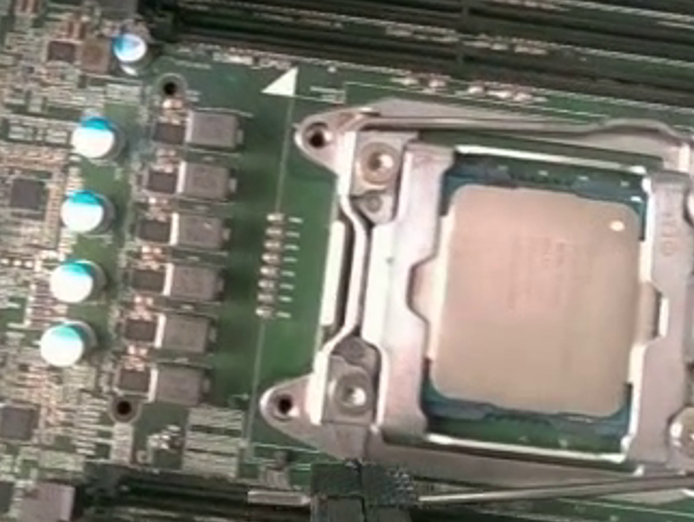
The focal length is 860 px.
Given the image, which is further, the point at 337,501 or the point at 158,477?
the point at 158,477

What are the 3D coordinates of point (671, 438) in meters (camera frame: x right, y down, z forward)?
(0.066, 0.036, 0.179)

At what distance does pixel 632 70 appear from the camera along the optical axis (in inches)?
7.21

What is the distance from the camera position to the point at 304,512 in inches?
6.97

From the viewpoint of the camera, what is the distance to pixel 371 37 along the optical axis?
18.0 cm

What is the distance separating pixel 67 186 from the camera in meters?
0.177

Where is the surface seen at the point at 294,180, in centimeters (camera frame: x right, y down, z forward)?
(-1.1, -1.7, 18.0)

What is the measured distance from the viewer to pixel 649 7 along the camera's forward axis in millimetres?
184

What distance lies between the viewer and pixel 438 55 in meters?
0.181

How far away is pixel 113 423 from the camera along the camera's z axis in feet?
0.583

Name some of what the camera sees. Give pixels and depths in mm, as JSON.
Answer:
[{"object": "cpu", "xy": [529, 296], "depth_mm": 175}]

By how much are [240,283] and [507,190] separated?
59 mm

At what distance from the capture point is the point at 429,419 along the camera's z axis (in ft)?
0.588

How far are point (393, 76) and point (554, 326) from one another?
0.062m

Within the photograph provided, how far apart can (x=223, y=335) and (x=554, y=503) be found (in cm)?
7.7

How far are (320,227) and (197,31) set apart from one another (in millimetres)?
49
